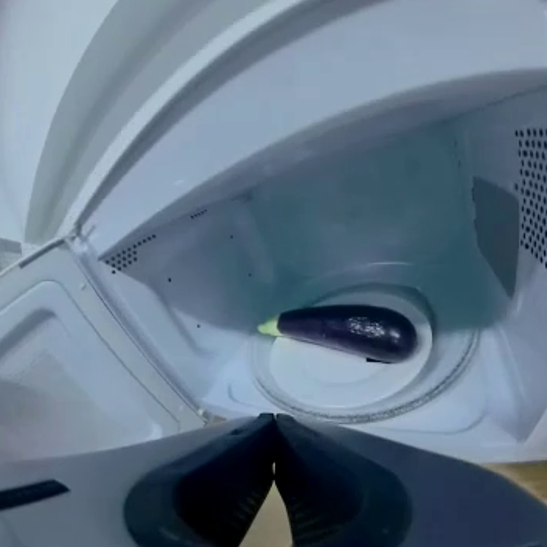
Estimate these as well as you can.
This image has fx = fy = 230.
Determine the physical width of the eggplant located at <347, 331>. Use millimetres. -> ~41 mm
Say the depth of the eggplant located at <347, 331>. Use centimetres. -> ~19.9 cm
